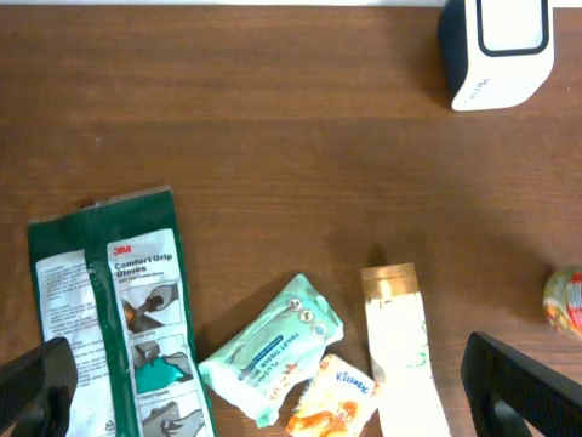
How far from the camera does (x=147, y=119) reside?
1.315 feet

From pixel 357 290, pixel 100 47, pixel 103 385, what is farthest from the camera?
pixel 100 47

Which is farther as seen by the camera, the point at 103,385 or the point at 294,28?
the point at 294,28

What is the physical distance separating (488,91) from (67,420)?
451mm

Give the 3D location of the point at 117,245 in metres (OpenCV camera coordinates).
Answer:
(-0.157, 0.025, 0.348)

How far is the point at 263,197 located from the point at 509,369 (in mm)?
324

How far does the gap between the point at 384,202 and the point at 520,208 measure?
14.5cm

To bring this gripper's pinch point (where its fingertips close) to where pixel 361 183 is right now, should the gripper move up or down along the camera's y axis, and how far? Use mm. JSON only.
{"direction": "up", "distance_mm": 69}

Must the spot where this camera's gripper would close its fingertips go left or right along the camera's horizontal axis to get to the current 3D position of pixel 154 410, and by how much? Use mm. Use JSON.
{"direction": "left", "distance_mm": 104}

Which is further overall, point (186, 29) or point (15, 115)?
point (186, 29)

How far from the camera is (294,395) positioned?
0.34 meters

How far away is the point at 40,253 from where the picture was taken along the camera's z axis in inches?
13.70

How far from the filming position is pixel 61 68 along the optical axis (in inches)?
15.97

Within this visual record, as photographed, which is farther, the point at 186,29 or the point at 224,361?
the point at 186,29

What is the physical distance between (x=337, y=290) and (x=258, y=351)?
9.8cm

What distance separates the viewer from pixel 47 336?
33.0cm

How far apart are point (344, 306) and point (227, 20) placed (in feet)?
1.11

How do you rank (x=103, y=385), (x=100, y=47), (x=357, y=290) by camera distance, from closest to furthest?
1. (x=103, y=385)
2. (x=357, y=290)
3. (x=100, y=47)

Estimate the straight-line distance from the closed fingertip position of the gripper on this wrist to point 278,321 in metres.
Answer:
0.25

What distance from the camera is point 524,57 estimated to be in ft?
1.28

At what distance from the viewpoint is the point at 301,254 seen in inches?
15.02

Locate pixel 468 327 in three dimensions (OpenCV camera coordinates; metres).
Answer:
(0.168, 0.103, 0.381)

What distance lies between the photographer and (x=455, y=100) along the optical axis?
0.42 m

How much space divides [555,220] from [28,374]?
477 mm

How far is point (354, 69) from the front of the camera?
0.44 metres

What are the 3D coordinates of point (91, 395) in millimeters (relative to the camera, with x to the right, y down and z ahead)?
(-165, 146, 316)

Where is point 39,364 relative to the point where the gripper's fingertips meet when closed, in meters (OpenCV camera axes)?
(-0.046, -0.004, -0.018)
